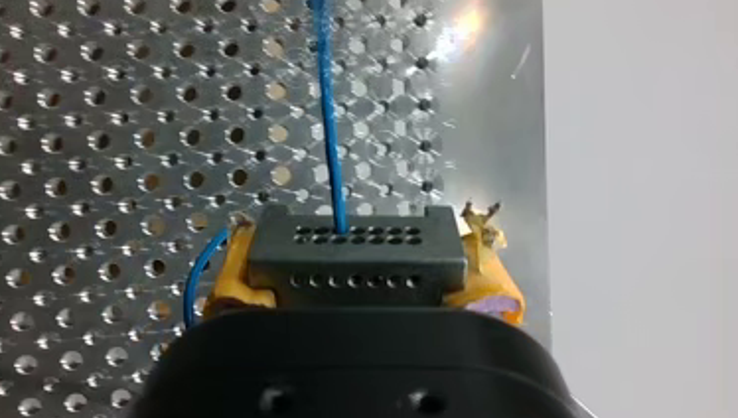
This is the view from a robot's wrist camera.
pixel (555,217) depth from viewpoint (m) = 0.335
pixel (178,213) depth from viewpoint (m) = 0.279
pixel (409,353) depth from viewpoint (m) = 0.083
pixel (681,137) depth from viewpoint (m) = 0.342
